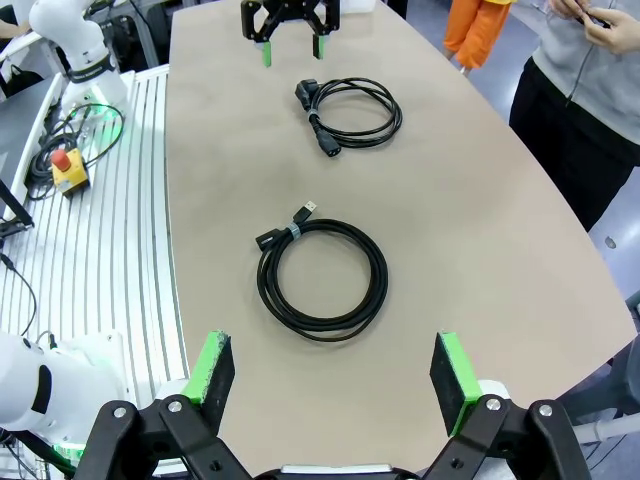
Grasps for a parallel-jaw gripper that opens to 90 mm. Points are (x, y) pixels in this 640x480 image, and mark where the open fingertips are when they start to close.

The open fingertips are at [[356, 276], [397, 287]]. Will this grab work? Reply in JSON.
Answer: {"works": true}

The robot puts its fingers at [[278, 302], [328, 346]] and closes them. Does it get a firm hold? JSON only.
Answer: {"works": false, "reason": "too_narrow"}

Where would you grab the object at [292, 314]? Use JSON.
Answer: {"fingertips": [[251, 272], [286, 273]]}

